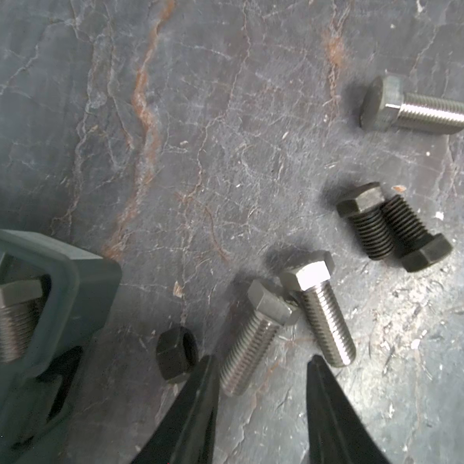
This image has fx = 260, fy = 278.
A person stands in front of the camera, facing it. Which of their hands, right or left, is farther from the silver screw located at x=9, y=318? left
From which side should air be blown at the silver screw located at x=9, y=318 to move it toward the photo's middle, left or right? left
